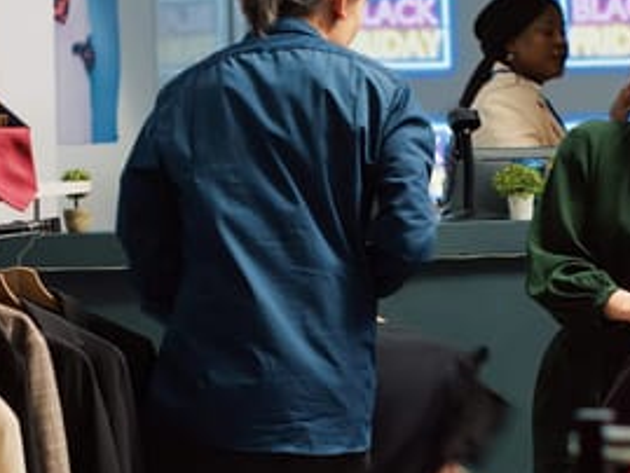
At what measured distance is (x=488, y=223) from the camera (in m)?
5.65

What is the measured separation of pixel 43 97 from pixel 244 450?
5568 mm

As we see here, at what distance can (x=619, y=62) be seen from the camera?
1338cm

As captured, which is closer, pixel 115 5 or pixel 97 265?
pixel 97 265

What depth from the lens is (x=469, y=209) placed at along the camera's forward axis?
608 cm

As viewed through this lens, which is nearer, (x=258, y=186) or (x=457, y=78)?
(x=258, y=186)

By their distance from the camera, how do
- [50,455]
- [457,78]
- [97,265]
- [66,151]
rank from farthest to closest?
1. [457,78]
2. [66,151]
3. [97,265]
4. [50,455]

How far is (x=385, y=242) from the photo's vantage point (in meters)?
3.68

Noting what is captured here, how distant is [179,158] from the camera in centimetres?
374

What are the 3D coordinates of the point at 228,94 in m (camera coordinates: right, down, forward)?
(-0.14, -0.23, 3.72)

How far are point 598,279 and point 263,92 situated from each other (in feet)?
2.01

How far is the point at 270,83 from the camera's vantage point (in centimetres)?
371

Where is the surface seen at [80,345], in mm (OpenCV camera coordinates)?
(-361, 168, 3586)

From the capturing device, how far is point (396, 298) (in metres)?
5.61

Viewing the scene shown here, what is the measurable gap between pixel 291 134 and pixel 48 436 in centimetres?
63

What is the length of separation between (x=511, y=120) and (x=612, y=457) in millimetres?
5154

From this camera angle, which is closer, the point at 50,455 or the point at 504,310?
the point at 50,455

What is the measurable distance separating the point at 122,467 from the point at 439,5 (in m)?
10.1

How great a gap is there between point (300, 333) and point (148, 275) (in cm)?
30

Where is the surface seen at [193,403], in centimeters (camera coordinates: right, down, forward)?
(-19, 26, 367)

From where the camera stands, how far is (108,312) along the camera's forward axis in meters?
5.66

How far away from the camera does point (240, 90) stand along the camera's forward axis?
371 centimetres

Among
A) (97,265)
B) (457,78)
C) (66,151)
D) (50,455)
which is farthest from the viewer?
(457,78)
